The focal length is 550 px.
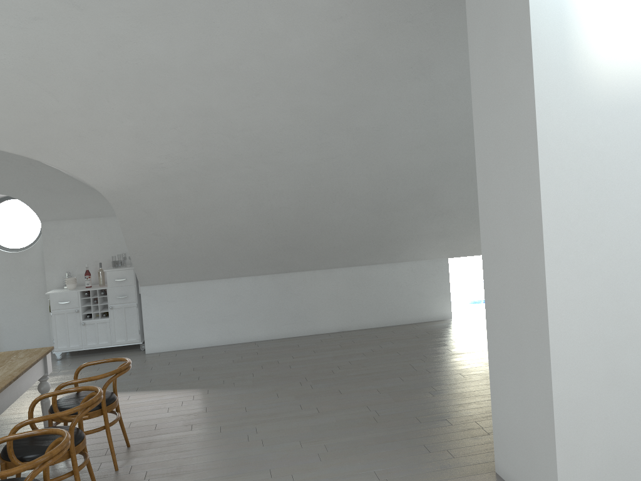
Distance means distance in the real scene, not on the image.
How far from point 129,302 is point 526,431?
582 centimetres

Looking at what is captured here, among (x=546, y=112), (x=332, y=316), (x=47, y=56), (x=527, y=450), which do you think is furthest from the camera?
(x=332, y=316)

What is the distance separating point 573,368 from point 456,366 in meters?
3.09

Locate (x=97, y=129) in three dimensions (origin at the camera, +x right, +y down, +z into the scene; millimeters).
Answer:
(-2027, -860, 5053)

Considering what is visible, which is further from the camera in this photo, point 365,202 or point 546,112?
point 365,202

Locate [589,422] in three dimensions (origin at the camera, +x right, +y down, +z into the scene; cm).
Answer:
(142, 105, 293)

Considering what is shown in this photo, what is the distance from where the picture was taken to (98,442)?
15.0ft

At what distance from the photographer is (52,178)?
23.9ft

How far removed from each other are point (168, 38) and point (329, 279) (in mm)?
4354

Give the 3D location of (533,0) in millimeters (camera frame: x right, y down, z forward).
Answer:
(1085, -1138, 2833)

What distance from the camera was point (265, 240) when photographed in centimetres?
701

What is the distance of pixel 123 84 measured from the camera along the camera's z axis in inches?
185

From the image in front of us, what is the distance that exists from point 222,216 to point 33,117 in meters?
2.27

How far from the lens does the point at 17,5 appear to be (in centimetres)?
398

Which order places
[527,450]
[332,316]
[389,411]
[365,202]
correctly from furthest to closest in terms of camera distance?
[332,316]
[365,202]
[389,411]
[527,450]

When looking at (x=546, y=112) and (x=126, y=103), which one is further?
(x=126, y=103)

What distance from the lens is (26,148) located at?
16.7 ft

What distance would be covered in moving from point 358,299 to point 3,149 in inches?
190

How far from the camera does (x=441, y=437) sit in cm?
418

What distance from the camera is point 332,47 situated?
15.6 feet

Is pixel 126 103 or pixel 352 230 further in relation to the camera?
pixel 352 230

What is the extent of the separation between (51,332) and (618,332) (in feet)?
24.3

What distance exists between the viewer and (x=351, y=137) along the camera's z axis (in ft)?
18.7
